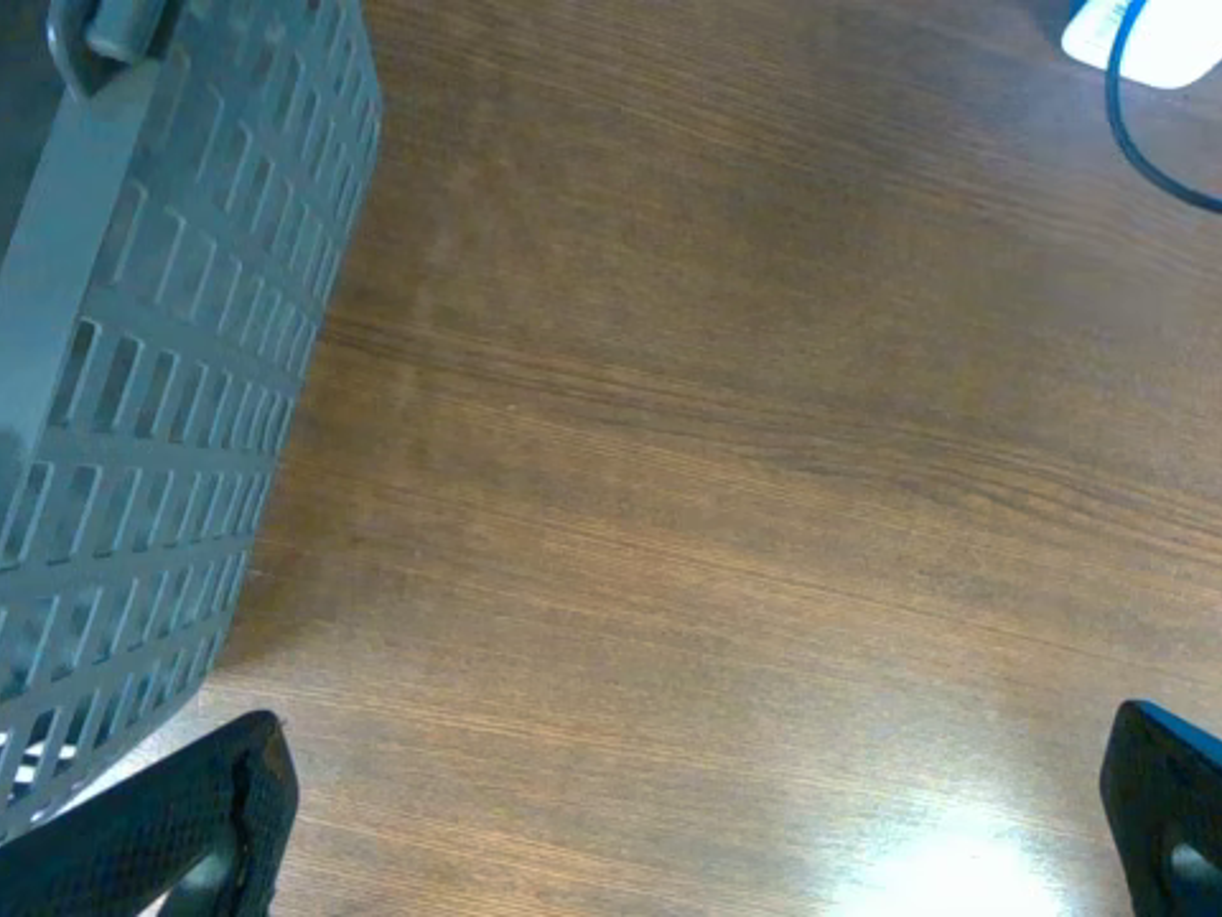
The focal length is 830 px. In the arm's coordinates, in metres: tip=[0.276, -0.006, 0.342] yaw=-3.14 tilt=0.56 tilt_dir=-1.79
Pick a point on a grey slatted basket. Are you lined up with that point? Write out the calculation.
Grey slatted basket: at (72, 571)
Spot straight below the gripper: (613, 578)
Offset right in the image ~ -0.161 m
Offset up in the image ~ 0.012 m
Image right, in the arm's axes = (cos(yaw), sin(yaw)) = (cos(-3.14), sin(-3.14)) = (-1.000, -0.002)
Image up, in the arm's axes = (-sin(yaw), cos(yaw)) = (0.002, -1.000)
Move = offset right * image right + offset up * image up = -0.161 * (-1.000, -0.002) + 0.012 * (0.002, -1.000) = (0.161, -0.012) m
Target = tip + move = (0.276, -0.006) + (0.161, -0.012) = (0.437, -0.018) m
Distance to move = sqrt(0.161**2 + (-0.012)**2) = 0.161 m
Lined up (within 0.02 m)? 0.161 >= 0.02, so no
